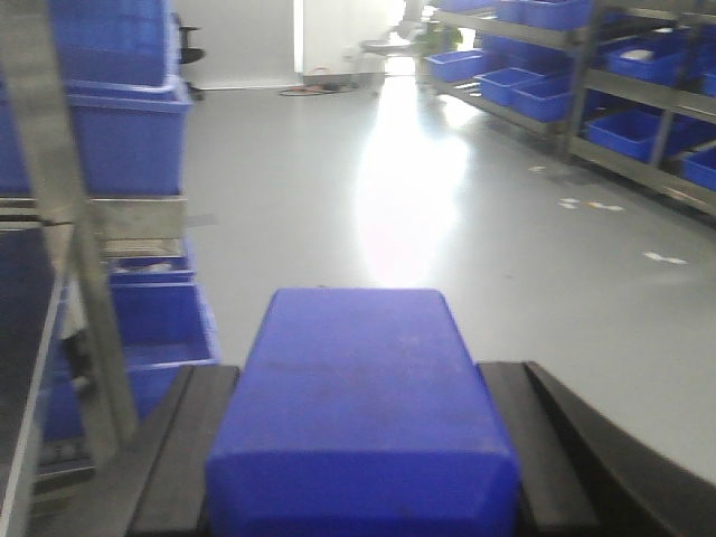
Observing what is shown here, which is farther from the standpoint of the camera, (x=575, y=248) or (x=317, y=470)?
(x=575, y=248)

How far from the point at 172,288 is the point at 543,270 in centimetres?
160.5

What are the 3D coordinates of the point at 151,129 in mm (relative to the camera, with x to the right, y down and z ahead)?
(-293, -171, 797)

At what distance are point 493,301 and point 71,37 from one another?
1704 millimetres

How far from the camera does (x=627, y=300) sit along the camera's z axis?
7.168 ft

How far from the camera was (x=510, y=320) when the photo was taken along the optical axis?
6.849ft

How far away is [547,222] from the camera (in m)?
2.793

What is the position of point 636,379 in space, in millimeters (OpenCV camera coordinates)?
(895, 421, 1802)

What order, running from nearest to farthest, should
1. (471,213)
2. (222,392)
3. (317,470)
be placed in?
(317,470) → (222,392) → (471,213)

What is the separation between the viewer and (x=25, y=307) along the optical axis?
0.563 meters

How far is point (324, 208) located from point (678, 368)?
5.747 ft

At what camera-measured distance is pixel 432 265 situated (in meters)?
2.455

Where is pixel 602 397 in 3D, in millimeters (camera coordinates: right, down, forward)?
(764, 464, 1749)

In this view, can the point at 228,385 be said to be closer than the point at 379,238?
Yes

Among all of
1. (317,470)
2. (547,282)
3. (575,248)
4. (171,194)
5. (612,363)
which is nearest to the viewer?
(317,470)

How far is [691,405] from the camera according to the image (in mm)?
1723

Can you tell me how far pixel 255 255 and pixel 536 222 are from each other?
1395 millimetres

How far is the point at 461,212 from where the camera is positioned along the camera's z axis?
2.927m

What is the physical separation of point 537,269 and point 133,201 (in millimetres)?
1930

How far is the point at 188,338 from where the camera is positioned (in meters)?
1.510

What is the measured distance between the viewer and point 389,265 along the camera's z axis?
2.491 metres
